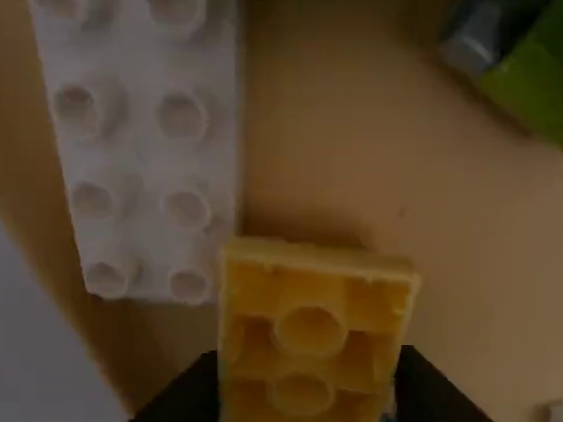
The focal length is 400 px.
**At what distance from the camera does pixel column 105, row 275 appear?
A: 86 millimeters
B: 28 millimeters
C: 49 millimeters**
A

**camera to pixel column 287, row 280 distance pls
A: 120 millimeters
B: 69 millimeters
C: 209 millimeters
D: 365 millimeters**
B

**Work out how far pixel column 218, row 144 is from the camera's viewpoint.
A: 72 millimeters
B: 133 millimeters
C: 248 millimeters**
A

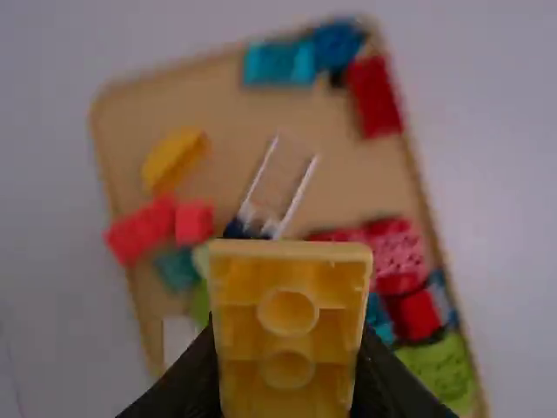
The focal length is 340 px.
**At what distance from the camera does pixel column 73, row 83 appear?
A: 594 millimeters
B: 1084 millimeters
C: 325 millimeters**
C

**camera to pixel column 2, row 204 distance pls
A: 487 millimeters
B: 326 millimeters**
B

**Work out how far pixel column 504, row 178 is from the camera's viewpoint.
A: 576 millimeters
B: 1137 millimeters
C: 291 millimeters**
C

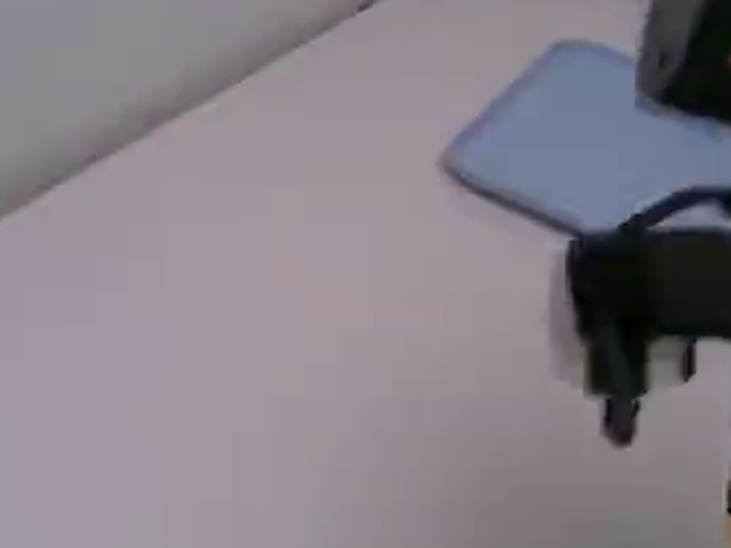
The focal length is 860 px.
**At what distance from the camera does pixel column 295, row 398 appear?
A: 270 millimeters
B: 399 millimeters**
B

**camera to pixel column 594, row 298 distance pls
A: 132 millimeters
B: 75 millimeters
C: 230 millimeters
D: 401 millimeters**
C

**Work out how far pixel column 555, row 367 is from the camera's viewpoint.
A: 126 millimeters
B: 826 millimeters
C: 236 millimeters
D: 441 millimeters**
D

